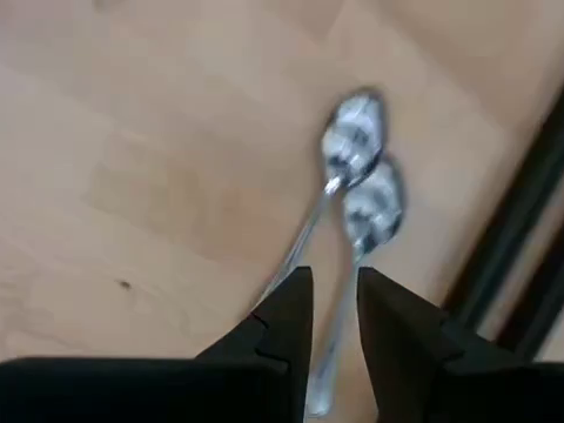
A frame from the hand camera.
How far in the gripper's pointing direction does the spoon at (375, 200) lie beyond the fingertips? 12.6 cm ahead.
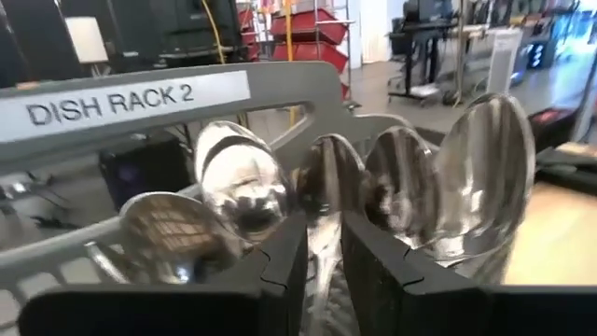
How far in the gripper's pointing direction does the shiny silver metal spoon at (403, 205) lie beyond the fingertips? 1.4 cm ahead.
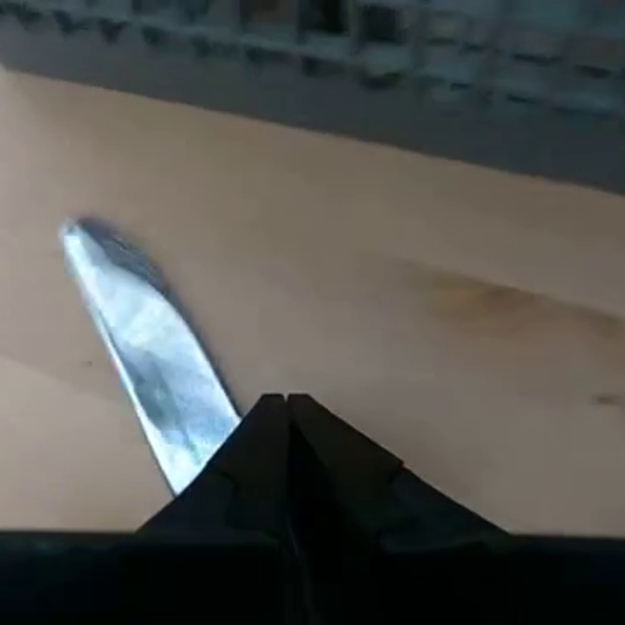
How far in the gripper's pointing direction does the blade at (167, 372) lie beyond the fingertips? 1.3 cm ahead.
